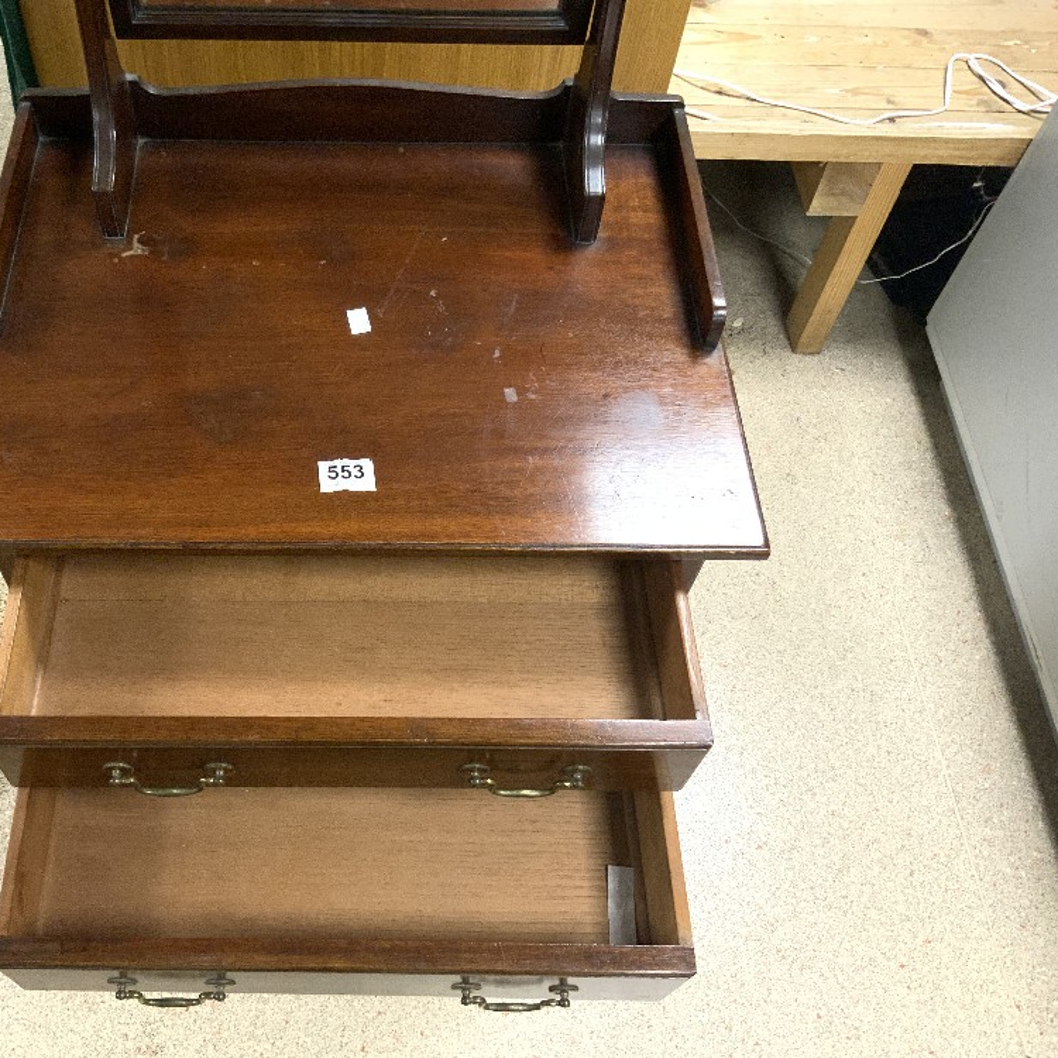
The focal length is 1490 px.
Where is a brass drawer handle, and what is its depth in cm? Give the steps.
Location: (562, 783)
Endpoints: (470, 782), (590, 776)
Size in the image = sqrt((590 - 470)^2 + (782 - 776)^2) = 120 px
True size: about 11.3 cm
Depth = focal length * true size / size in the image = 1490 * 11.3 / 120 = 140.3 cm
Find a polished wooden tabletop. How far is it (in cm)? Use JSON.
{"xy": [292, 382], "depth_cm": 138.9}
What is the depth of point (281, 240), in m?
1.474
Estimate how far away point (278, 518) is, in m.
1.317
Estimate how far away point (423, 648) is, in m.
1.533
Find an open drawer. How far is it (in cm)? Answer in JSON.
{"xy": [344, 670], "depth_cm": 152.1}
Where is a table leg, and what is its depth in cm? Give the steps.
Location: (841, 261)
Endpoints: (793, 350), (897, 162)
Size in the image = sqrt((897 - 793)^2 + (350 - 162)^2) = 215 px
True size: about 29.8 cm
Depth = focal length * true size / size in the image = 1490 * 29.8 / 215 = 206.5 cm
